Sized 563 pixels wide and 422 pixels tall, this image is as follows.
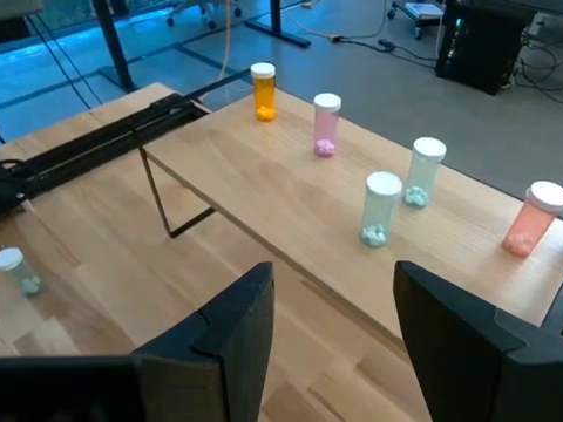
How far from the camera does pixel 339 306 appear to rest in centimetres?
44.5

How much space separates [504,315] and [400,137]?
7.300 feet

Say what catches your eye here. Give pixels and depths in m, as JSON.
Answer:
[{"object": "pink bottle", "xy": [326, 124], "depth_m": 0.380}, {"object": "red bottle", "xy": [535, 217], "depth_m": 0.275}]

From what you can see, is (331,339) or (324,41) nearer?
(331,339)

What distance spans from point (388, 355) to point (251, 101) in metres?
0.35

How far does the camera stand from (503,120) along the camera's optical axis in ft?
7.41

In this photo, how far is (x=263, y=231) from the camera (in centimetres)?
33.1

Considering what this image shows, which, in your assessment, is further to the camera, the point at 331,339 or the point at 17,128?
the point at 17,128

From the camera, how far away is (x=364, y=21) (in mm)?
3517

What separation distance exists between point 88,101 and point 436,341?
2892 millimetres

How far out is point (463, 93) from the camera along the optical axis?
8.239 ft

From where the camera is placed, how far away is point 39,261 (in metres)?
0.51

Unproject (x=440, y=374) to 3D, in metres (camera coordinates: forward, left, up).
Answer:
(0.077, -0.033, -0.034)

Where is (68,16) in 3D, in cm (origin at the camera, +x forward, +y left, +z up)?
(327.9, 178.5, 163.2)

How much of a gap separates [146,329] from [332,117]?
1.013ft

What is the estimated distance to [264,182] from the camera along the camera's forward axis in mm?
379

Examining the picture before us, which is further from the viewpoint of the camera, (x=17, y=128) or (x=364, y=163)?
(x=17, y=128)

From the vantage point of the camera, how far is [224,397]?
0.200 feet
